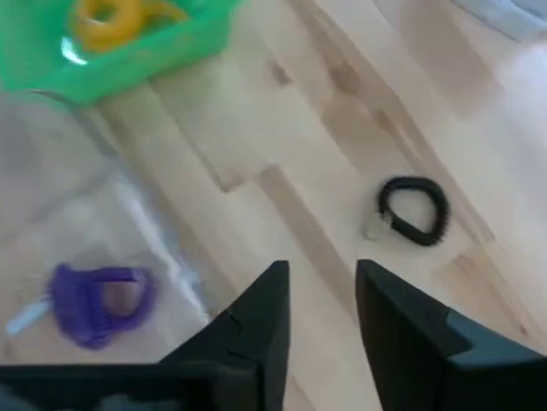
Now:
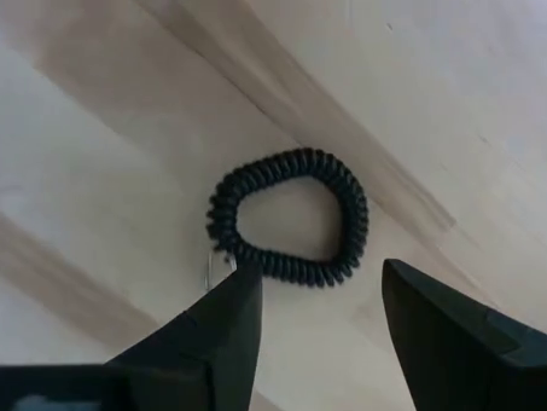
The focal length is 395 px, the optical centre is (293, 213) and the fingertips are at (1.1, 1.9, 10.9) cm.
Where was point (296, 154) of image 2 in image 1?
[418, 179]
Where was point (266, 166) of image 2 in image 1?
[407, 178]
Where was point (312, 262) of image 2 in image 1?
[421, 233]
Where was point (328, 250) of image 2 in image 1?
[430, 228]
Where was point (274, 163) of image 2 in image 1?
[411, 178]
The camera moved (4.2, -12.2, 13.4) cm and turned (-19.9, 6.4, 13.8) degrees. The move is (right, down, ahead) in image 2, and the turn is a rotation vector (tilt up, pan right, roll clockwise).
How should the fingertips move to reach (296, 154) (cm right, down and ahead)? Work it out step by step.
Match in image 1: (418, 179)
Lens distortion: small
Without the rotation = (418, 179) rotated by (19.9, -6.4, -13.8) degrees = (352, 8)
Disparity in y = 8 − 154 = -146 px
Pixels from centre = 8 − 213 = -205 px
Depth = (focal length × move down − pixels from centre × move ahead) ÷ disparity = (395 × (-12.2) − (-205) × 13.4) ÷ (-146) = (-4819 − (-2747)) ÷ (-146) = -2072 ÷ (-146) = 14.2 cm
Right of the camera = (x − centre x) × depth ÷ focal length = (296 − 293) × 14.2 ÷ 395 = 0.1 cm
Down from the camera = (y − centre y) × depth ÷ focal length = (154 − 213) × 14.2 ÷ 395 = -2.1 cm
From the fingertips = (right, down, depth) − fingertips = (0.1, -2.1, 14.2) − (1.1, 1.9, 10.9) = (-1.0, -4.0, 3.3) cm
If I closed now, would that point be between the fingertips? no
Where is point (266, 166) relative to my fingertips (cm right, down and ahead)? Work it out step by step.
Match in image 1: (407, 178)
Lens distortion: small
Without the rotation = (407, 178) rotated by (19.9, -6.4, -13.8) degrees = (340, 9)
Disparity in y = 9 − 166 = -157 px
Pixels from centre = 9 − 213 = -204 px
Depth = (focal length × move down − pixels from centre × move ahead) ÷ disparity = (395 × (-12.2) − (-204) × 13.4) ÷ (-157) = (-4819 − (-2733.6)) ÷ (-157) = -2085.4 ÷ (-157) = 13.3 cm
Right of the camera = (x − centre x) × depth ÷ focal length = (266 − 293) × 13.3 ÷ 395 = -0.9 cm
Down from the camera = (y − centre y) × depth ÷ focal length = (166 − 213) × 13.3 ÷ 395 = -1.6 cm
From the fingertips = (right, down, depth) − fingertips = (-0.9, -1.6, 13.3) − (1.1, 1.9, 10.9) = (-2.0, -3.5, 2.4) cm
If I closed now, would that point be between the fingertips? no
